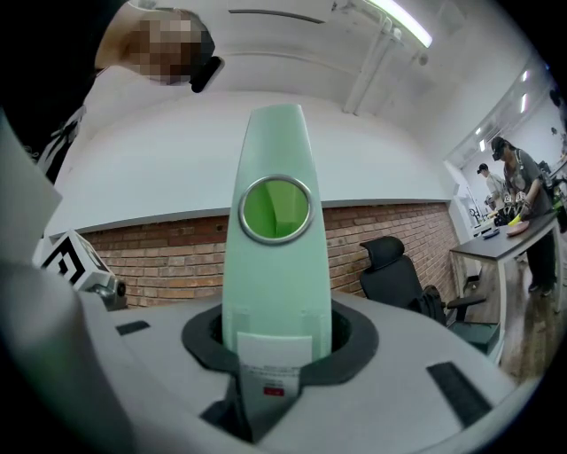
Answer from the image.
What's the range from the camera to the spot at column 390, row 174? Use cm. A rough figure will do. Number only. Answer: 100
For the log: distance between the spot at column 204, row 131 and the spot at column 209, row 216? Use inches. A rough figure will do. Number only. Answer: 28
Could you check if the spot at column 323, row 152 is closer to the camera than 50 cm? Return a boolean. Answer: False
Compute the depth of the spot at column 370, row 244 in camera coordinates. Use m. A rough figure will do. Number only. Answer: 0.64
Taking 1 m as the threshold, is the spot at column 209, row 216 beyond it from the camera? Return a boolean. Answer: False
